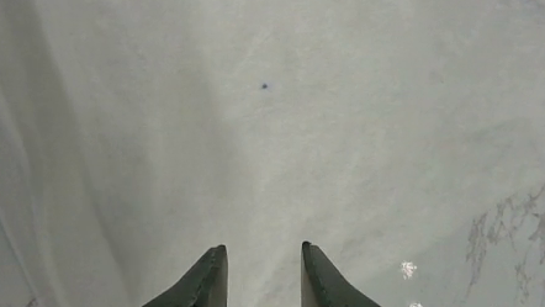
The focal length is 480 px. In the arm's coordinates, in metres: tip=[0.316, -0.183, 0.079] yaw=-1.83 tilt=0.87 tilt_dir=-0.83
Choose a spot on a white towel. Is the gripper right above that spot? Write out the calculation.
White towel: pixel (179, 78)
Where the gripper would land: (175, 216)
Error right in the picture ≈ 0.003 m
Error up in the picture ≈ 0.058 m
Picture right, in the arm's axes = (cos(yaw), sin(yaw)) = (cos(-1.83), sin(-1.83)) = (-0.256, -0.967)
Picture up, in the arm's axes = (-sin(yaw), cos(yaw)) = (0.967, -0.256)
Move = error right × picture right + error up × picture up = 0.003 × (-0.256, -0.967) + 0.058 × (0.967, -0.256) = (0.055, -0.018) m
Target = tip + move = (0.316, -0.183) + (0.055, -0.018) = (0.371, -0.201) m
Length of the move = √(0.055² + (-0.018)²) = 0.058 m
Lined up (within 0.02 m)? 0.058 ≥ 0.02, so no
